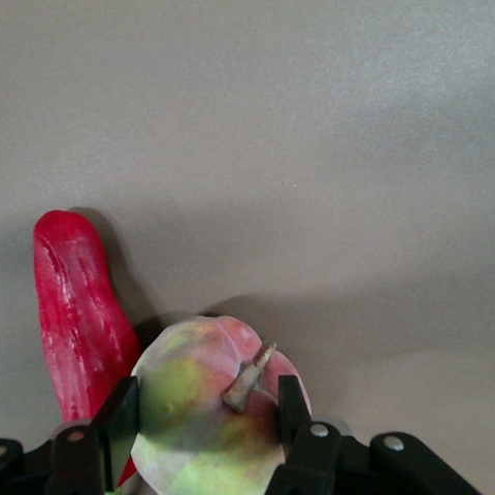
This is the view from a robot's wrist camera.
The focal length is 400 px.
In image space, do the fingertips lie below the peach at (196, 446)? no
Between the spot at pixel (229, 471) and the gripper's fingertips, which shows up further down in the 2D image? the spot at pixel (229, 471)
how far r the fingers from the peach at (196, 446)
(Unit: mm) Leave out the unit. 33
